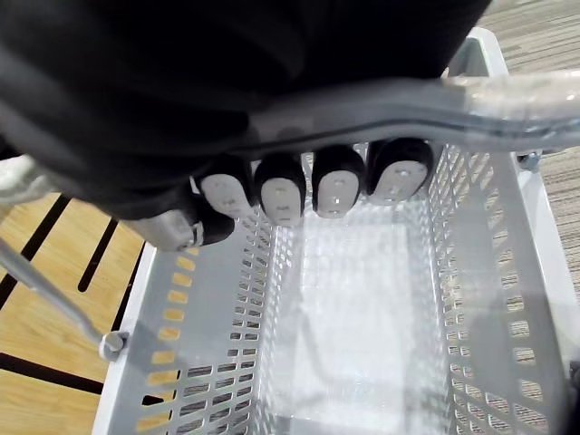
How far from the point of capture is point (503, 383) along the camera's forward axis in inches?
5.83

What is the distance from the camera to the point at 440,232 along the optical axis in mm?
298

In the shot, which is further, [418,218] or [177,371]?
[418,218]

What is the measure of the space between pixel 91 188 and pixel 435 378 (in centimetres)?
34.8

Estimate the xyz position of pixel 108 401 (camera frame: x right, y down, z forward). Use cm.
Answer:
(-10.3, 10.2, 16.1)

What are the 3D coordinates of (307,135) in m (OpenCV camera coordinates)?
(0.007, -0.025, 0.072)

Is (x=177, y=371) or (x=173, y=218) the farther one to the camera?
(x=177, y=371)

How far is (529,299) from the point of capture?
124 millimetres

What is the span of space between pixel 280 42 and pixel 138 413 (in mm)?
218

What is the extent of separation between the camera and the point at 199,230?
9.6cm

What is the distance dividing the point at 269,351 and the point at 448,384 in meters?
0.20

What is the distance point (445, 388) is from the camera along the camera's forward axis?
0.28 metres

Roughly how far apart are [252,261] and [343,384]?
0.580ft

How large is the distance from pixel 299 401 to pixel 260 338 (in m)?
0.08

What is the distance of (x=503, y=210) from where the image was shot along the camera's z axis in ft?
0.48

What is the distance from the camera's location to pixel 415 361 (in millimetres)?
301

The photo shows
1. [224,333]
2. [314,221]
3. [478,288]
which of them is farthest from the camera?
[314,221]

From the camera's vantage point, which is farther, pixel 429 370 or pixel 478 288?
pixel 429 370

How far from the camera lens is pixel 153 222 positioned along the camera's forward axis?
82 mm

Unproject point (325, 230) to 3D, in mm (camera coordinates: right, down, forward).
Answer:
(61, 3, 386)

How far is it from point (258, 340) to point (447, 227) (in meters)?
0.25

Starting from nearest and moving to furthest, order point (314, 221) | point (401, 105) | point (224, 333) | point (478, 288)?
point (401, 105) → point (478, 288) → point (224, 333) → point (314, 221)

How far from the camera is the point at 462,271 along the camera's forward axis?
0.22 metres
